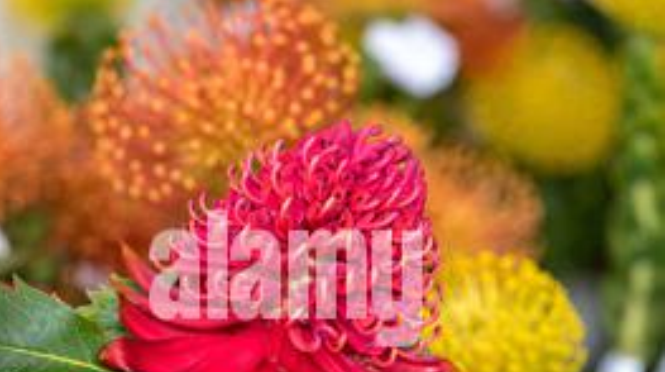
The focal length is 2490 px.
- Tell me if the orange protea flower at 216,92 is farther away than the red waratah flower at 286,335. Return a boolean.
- true
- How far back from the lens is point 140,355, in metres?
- about 0.767 m
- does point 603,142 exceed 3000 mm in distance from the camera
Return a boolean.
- false
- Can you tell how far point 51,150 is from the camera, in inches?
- about 42.2 in
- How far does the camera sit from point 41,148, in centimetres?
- about 106.8 cm
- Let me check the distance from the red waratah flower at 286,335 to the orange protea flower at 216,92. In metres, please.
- about 0.161 m
